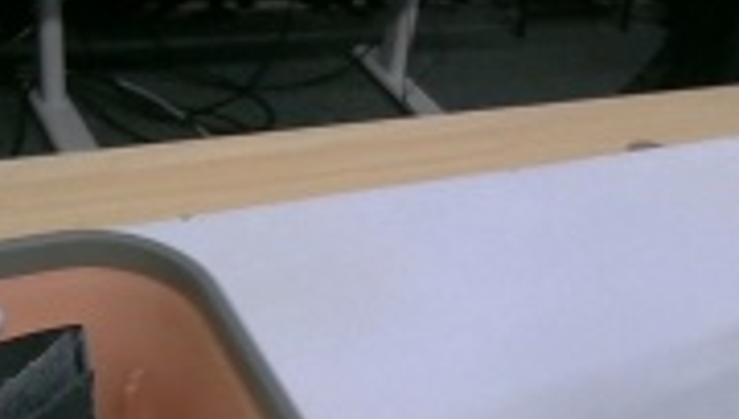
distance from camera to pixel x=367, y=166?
~54.7cm
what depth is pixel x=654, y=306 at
~44.4cm
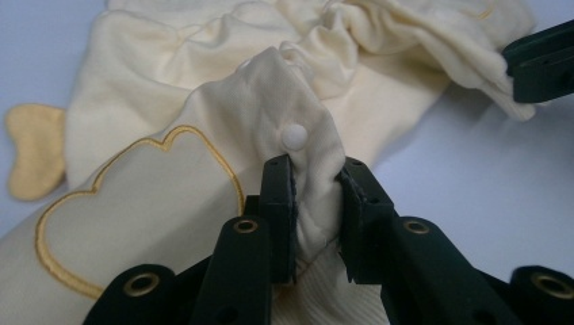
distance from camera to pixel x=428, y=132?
~19.1cm
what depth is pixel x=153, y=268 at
~6.1cm
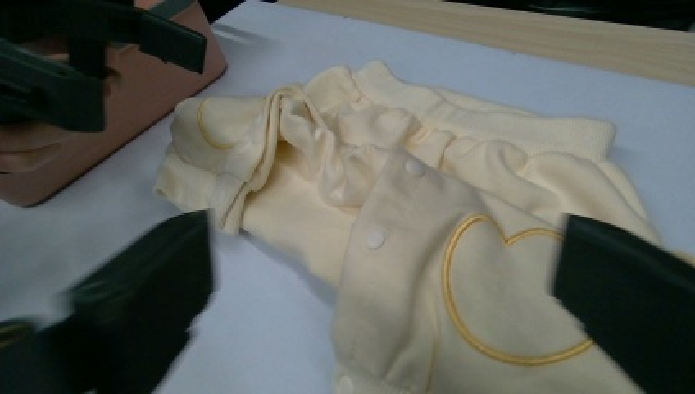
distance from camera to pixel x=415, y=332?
~13.1cm
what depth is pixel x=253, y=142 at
~23.1cm
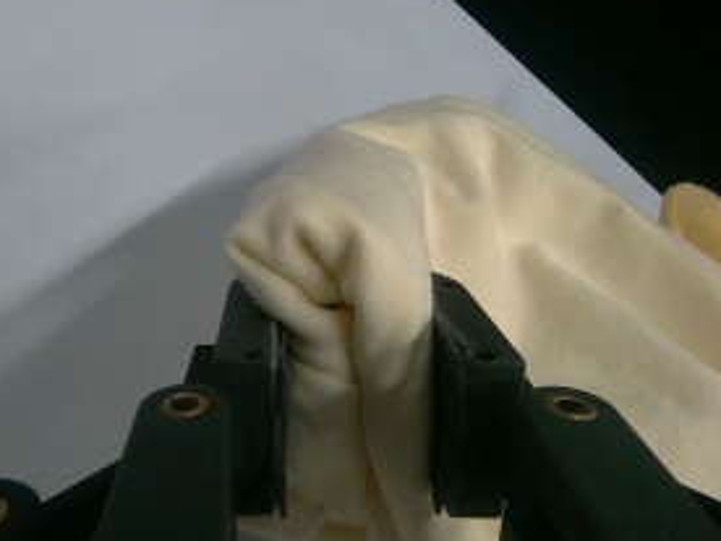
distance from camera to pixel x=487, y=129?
~16.4cm
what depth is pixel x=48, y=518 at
~5.8cm
